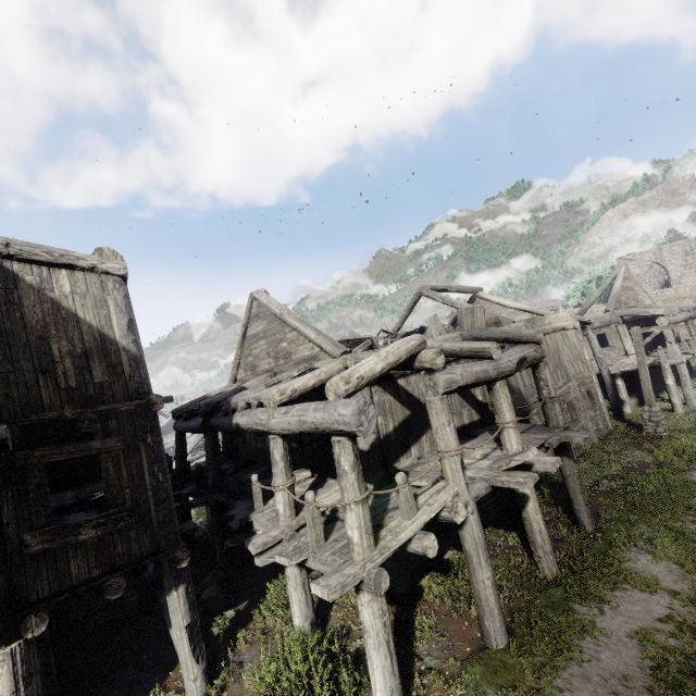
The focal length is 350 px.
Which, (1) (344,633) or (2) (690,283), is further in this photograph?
(2) (690,283)

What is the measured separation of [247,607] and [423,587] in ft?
14.2

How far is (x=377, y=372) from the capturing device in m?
6.23

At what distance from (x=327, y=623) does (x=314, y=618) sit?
789 millimetres

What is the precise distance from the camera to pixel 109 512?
582 centimetres

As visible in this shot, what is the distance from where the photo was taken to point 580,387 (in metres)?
16.0

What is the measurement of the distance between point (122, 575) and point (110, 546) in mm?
544

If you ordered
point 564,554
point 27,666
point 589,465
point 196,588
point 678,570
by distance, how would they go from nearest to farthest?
point 27,666 < point 678,570 < point 564,554 < point 196,588 < point 589,465

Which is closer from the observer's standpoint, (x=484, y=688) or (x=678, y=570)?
(x=484, y=688)

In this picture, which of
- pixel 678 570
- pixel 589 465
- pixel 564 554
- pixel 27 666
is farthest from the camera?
pixel 589 465

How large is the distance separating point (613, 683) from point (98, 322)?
9.94m

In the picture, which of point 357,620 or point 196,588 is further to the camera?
point 196,588

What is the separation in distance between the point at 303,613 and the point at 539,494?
8.35 meters

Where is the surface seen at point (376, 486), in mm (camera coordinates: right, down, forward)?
(662, 3184, 7992)

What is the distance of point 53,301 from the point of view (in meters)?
5.88

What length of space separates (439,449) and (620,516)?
6.70 meters

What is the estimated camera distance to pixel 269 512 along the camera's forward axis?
7961 mm

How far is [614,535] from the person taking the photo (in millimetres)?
7980

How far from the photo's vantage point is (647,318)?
81.3 ft

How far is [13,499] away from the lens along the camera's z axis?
17.0 feet

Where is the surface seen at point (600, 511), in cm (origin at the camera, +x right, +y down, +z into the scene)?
(706, 457, 971)

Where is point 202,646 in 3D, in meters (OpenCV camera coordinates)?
(-2.72, 5.60, 6.53)

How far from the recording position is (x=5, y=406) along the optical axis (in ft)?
17.3
